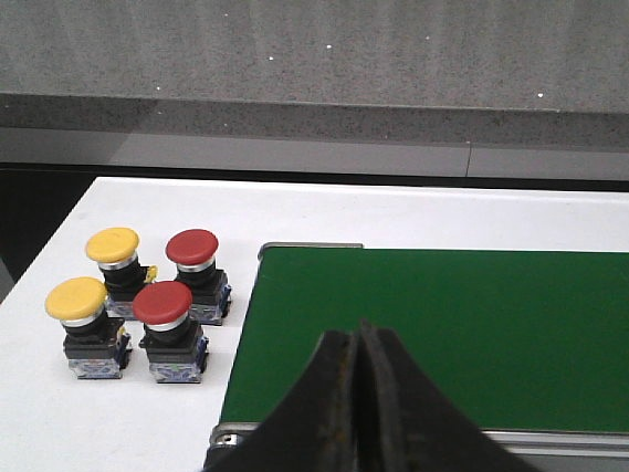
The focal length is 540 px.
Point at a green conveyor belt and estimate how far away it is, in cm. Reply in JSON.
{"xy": [542, 342], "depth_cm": 34.2}
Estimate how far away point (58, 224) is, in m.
0.68
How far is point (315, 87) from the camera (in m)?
0.57
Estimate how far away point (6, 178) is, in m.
0.64
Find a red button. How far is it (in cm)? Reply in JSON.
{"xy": [192, 248], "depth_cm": 40.3}
